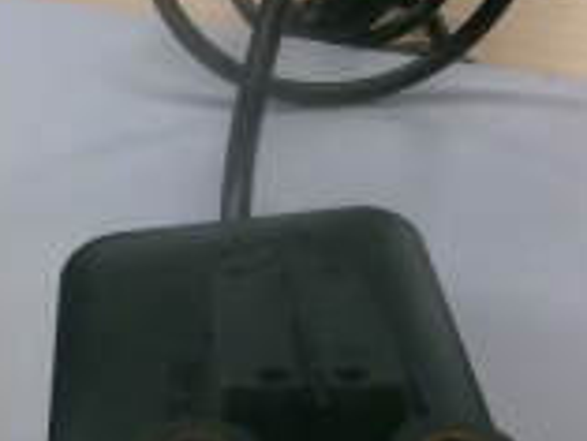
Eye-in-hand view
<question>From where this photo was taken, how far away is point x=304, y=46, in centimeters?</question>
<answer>I'd estimate 29.1 cm.</answer>
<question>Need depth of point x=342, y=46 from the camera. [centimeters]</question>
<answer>It's about 29.1 cm away.</answer>
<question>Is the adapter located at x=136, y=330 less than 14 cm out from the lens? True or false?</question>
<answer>true</answer>
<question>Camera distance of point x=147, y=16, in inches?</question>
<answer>I'd estimate 12.1 in.</answer>
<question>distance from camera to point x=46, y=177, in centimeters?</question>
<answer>Roughly 23.9 cm.</answer>
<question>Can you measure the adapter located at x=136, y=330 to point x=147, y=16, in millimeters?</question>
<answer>It's about 232 mm.</answer>
